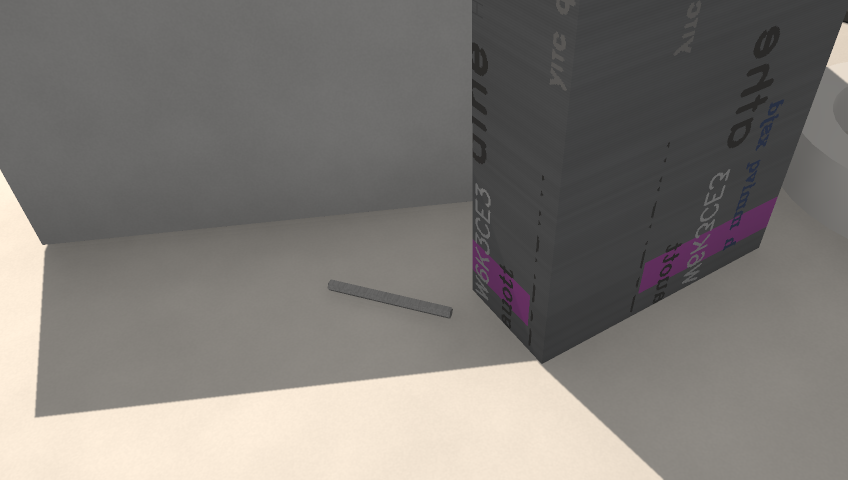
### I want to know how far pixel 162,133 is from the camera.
0.224m

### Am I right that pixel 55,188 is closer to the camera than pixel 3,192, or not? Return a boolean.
true

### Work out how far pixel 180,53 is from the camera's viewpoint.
0.206m

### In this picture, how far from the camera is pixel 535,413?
0.186m

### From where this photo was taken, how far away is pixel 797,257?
0.227m

